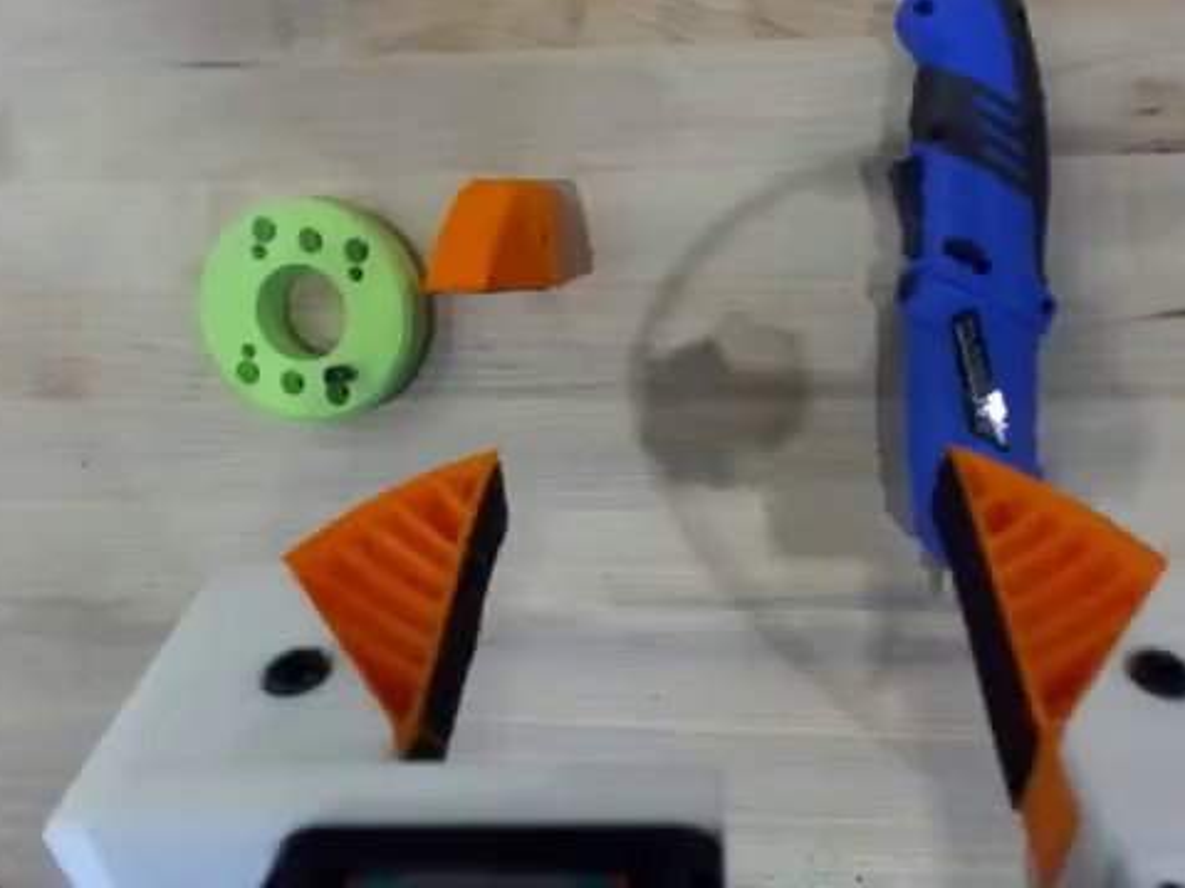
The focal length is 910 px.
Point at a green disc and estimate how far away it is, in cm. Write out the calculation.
Pixel: (303, 233)
Opposite edges: (276, 204), (346, 415)
Apparent size = sqrt((346 - 276)^2 + (415 - 204)^2) = 222 px
Actual size ≈ 8.6 cm
Distance = focal length * actual size / apparent size = 910 * 8.6 / 222 = 35.3 cm
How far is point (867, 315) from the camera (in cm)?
35.6
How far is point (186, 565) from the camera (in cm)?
40.7
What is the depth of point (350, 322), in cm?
35.6
